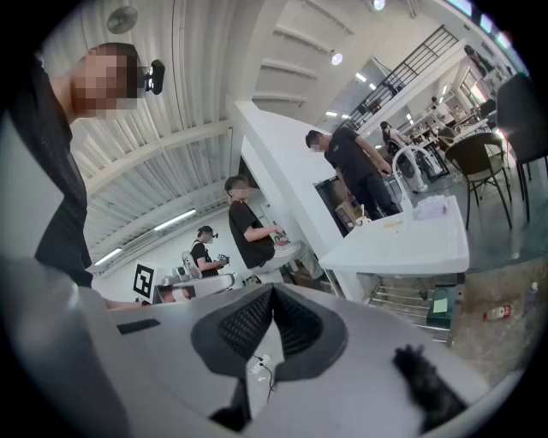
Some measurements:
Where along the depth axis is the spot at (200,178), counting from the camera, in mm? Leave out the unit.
2576
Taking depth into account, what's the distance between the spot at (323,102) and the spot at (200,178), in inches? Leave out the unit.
242.3
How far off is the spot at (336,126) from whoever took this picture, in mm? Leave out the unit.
5194
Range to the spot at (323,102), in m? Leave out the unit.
4.489
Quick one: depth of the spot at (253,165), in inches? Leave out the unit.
81.2
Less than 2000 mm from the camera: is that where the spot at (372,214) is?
yep
